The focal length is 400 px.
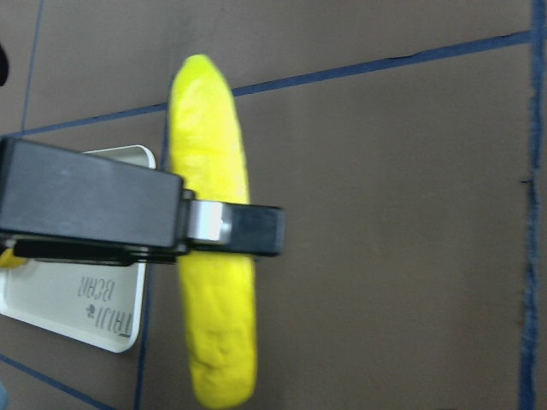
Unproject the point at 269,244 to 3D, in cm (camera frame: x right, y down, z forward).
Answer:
(-0.2, 1.5, 14.0)

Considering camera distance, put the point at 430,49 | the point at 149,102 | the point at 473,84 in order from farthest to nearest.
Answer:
the point at 149,102, the point at 430,49, the point at 473,84

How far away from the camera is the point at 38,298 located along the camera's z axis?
627mm

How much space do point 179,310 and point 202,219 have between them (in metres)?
0.36

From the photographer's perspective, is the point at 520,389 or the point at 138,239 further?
the point at 520,389

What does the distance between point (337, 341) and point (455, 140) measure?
0.651 ft

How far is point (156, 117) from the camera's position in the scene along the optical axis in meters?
0.53

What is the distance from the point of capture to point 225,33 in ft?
1.56

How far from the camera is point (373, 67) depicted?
364 mm

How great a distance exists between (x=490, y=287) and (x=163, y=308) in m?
0.35

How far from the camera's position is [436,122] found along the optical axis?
0.33 metres

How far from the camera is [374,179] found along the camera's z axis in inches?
13.78

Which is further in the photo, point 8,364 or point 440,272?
point 8,364

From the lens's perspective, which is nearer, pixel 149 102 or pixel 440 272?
pixel 440 272

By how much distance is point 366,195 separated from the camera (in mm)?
353

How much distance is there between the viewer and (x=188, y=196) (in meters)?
0.13

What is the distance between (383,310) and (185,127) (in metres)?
0.25

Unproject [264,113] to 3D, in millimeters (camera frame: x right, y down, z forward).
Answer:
(-11, -98, 428)

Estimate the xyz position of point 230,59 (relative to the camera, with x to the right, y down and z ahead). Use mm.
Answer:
(-52, -170, 464)

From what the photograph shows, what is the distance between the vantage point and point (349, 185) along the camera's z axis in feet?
1.19

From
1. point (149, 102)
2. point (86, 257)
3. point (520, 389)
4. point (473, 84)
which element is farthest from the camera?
point (149, 102)

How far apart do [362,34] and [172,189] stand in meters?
0.31
